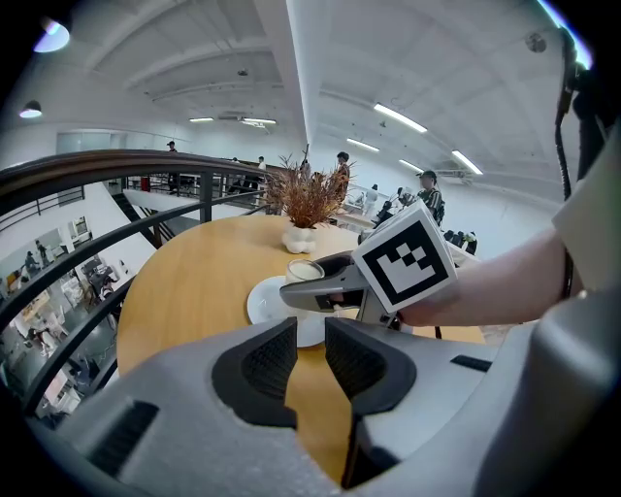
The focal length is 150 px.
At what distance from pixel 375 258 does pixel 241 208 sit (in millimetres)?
3868

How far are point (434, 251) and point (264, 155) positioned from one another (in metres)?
6.170

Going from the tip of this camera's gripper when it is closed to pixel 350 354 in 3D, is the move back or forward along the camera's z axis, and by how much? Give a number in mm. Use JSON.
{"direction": "back", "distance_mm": 37}

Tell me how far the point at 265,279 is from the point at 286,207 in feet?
0.621

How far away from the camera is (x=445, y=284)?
0.283 ft

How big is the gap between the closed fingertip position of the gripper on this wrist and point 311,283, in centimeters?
5.9

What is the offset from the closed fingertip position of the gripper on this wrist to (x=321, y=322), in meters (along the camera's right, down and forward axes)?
(0.009, 0.066, 0.107)

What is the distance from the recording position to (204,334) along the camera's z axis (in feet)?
0.495

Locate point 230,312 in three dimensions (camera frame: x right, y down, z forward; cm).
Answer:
(-12.3, 9.9, 19.7)

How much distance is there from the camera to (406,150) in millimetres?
4366

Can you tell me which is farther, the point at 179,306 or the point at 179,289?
the point at 179,289

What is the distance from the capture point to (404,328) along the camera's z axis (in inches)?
5.48

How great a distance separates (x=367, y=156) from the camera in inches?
201.37

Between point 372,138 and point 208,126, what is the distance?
20.840 feet

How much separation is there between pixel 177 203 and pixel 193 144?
3.833m

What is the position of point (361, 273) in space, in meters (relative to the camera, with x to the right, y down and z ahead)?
(0.052, 0.027, 0.145)

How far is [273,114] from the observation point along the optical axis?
12.820 ft

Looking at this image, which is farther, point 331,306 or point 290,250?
point 290,250

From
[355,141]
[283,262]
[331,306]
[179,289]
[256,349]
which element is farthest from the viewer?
[355,141]

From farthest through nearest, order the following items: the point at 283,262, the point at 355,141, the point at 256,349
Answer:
the point at 355,141 → the point at 283,262 → the point at 256,349

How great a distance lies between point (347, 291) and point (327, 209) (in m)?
0.267

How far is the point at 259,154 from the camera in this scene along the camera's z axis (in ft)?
15.868

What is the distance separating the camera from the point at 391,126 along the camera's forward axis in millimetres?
3294

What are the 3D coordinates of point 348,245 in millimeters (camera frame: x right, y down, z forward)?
(164, -9, 625)

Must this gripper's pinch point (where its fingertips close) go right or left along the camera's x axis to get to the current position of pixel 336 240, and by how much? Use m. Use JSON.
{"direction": "right", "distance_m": 0.103}

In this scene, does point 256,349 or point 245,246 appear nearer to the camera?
point 256,349

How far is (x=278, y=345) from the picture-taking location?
8.2cm
